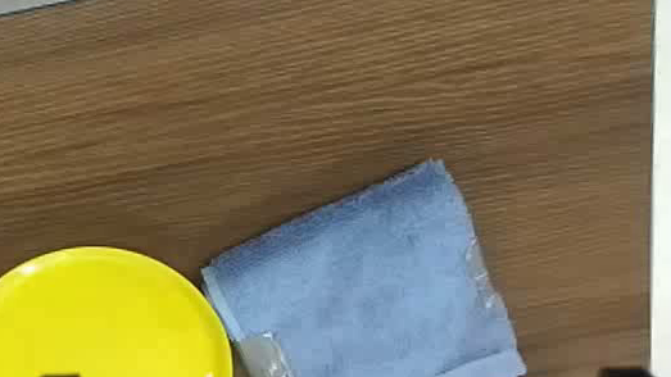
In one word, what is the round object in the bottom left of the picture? Plate
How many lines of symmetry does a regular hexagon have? A regular hexagon has six lines of symmetry.
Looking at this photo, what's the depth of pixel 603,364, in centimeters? 68.9 centimeters
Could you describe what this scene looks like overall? A brown wood-grain surface is seen from above, with a shiny yellow round item at the lower left and a folded blue cloth beside it. Pale strips show along the right edge and in the top left corner, and small dark shapes poke in at the bottom edge.
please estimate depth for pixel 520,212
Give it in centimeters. 64.6 centimeters
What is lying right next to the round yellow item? A blue cloth
